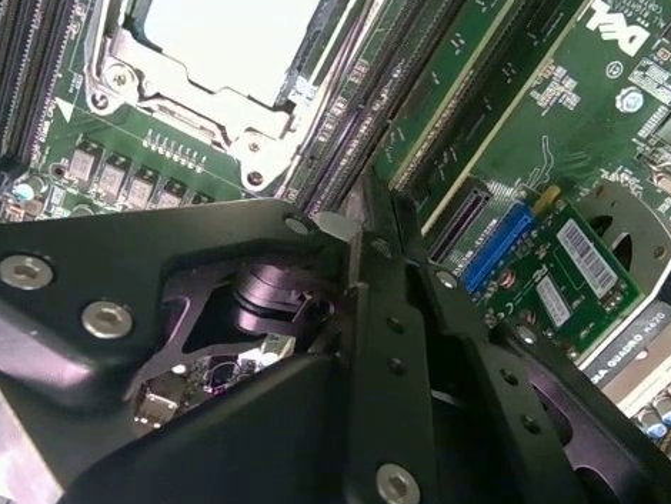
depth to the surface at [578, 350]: 14.1 cm
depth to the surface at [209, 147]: 19.1 cm
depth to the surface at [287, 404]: 7.9 cm
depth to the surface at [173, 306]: 9.6 cm
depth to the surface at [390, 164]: 18.5 cm
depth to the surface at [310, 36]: 16.6 cm
